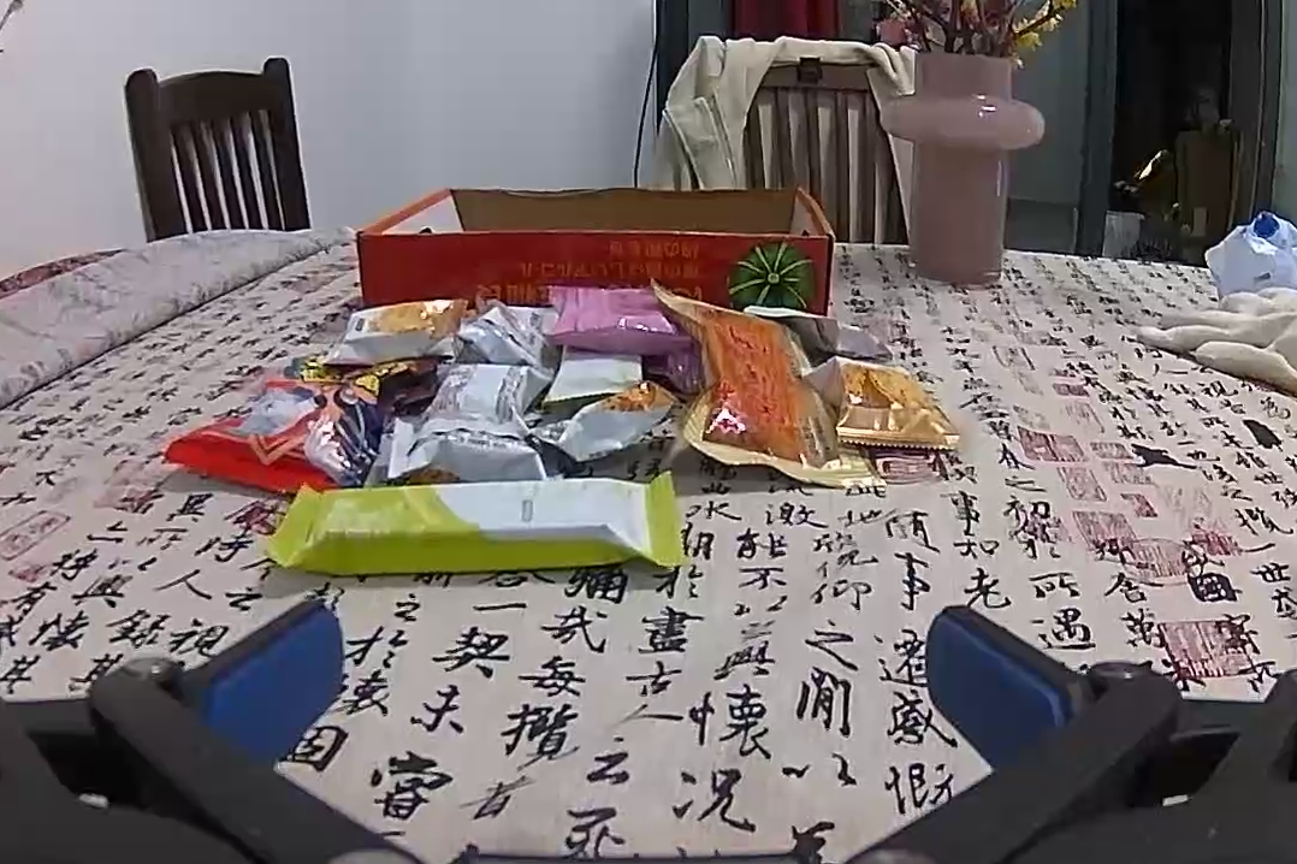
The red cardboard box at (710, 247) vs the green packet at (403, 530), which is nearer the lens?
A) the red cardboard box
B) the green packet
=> B)
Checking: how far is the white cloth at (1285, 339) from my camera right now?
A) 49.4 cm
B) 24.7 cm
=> A)
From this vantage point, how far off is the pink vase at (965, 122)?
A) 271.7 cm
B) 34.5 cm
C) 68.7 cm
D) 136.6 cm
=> C)
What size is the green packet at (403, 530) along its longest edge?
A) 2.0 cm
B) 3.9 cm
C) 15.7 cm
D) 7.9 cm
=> C)
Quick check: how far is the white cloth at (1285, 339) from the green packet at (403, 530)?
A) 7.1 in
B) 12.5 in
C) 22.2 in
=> C)
